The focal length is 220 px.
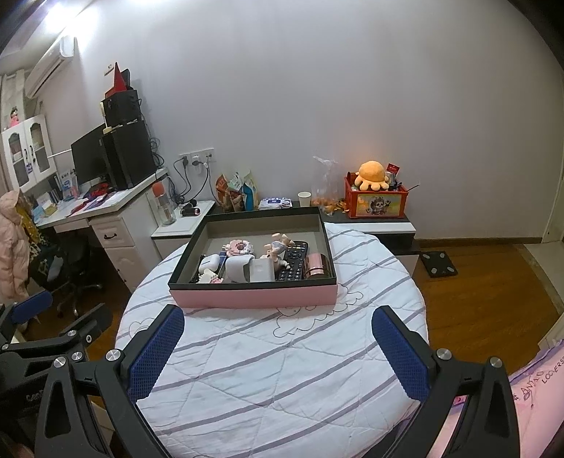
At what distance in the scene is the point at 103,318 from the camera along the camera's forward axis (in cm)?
11.2

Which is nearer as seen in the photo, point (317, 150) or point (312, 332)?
point (312, 332)

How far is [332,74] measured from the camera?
0.99m

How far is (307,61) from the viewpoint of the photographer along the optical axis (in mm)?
959

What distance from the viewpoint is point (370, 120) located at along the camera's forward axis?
109.8cm

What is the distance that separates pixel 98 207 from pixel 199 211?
62.7 cm

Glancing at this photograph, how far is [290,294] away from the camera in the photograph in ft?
1.11

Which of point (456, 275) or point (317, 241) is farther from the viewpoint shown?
point (456, 275)

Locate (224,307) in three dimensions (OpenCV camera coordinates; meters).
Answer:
(-0.099, 0.134, 0.361)

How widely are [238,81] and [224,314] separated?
3.964ft

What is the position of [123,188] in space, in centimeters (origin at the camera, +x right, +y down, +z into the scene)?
(-92.0, -25.1, 106.0)

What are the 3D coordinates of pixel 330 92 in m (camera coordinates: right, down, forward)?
(0.267, -0.750, 1.044)

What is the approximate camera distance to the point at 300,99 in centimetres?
108.4

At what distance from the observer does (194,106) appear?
113.3 cm

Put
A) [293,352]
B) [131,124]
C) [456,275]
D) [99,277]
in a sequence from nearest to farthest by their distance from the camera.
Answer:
[293,352]
[131,124]
[456,275]
[99,277]

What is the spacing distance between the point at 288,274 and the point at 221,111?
113.5cm

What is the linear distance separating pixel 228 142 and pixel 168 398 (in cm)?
128.9

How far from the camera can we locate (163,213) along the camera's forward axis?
1.21 metres

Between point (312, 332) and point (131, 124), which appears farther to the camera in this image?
point (131, 124)

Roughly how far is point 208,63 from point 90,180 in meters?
1.22

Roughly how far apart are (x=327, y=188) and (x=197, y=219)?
2.543 ft

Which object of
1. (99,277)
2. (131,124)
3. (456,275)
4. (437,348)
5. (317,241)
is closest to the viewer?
(317,241)

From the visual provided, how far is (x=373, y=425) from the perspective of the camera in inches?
6.78
